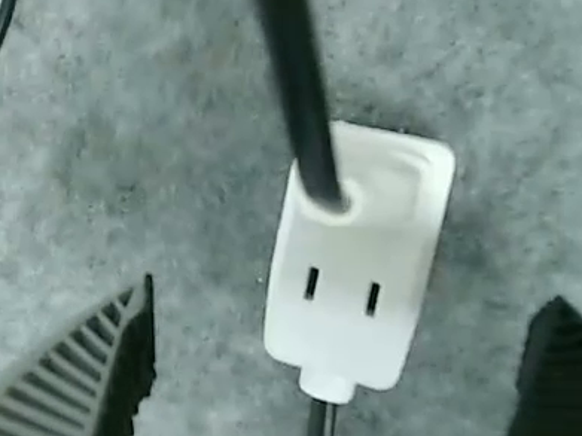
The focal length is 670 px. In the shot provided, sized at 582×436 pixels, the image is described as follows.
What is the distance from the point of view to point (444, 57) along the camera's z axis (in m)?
0.14

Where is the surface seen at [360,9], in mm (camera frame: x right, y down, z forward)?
(15, -46, 147)

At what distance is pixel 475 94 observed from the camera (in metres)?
0.14

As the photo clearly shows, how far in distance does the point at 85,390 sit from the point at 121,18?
0.10m

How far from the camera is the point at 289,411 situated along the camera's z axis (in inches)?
6.72

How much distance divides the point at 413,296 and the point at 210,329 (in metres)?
0.05

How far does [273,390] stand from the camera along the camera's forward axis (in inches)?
6.71

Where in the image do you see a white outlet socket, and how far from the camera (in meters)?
[356, 273], 0.147 meters

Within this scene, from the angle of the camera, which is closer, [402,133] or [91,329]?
[91,329]

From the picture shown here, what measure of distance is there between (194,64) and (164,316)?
65mm

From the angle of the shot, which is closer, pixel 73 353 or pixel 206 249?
pixel 73 353

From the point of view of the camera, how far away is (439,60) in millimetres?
145

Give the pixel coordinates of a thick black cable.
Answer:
(274, 20)

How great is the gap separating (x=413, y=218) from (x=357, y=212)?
0.037 ft

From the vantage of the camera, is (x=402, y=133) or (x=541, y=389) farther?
(x=402, y=133)

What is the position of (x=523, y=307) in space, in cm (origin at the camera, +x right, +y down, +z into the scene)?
(5.0, 1.9, 15.3)

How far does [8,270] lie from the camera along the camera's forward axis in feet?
0.59

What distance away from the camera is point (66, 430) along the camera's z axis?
0.09 meters

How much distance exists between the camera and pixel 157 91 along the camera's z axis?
0.16m
